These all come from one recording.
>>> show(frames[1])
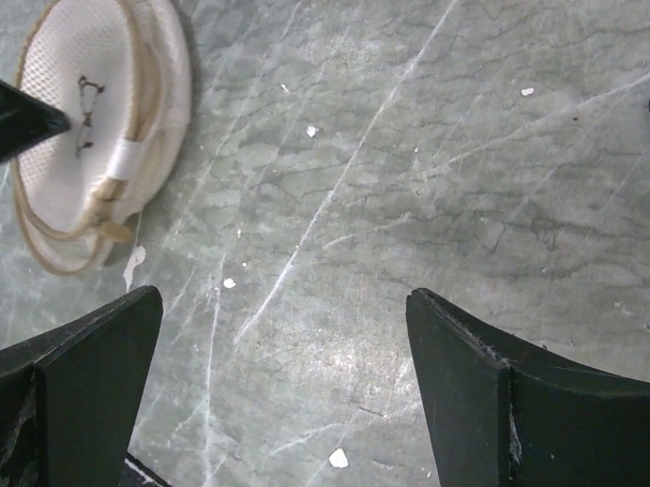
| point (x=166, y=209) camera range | 28.4 cm |
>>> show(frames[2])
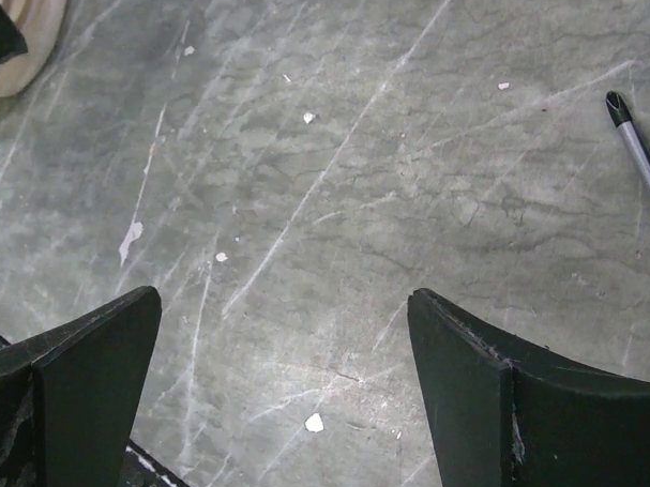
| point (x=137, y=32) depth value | 32.9 cm |
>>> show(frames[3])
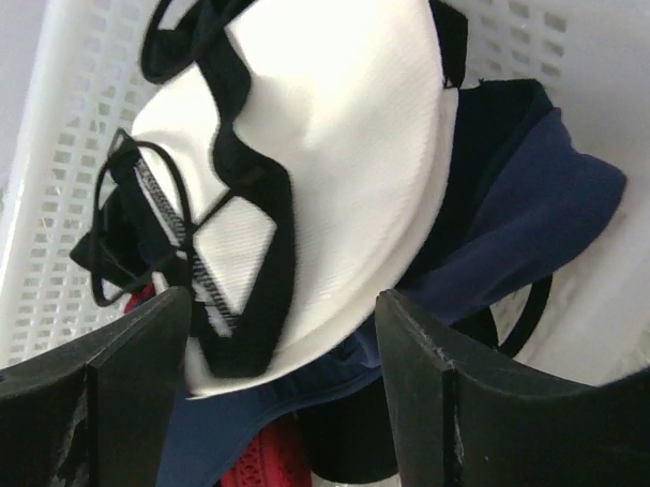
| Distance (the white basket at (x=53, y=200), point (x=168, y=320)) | 17.5 cm |
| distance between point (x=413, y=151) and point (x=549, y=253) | 4.8 cm |
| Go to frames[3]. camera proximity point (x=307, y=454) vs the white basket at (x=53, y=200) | point (x=307, y=454) |
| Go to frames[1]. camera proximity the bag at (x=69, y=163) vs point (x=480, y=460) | point (x=480, y=460) |
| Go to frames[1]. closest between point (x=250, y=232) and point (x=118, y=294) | point (x=250, y=232) |
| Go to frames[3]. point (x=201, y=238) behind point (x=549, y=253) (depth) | 4.0 cm |
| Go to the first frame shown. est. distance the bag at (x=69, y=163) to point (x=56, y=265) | 7.3 cm |
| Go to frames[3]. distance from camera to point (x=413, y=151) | 13.4 cm |
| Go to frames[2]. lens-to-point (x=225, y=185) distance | 27.6 cm |
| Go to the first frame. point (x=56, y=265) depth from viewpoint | 31.6 cm |
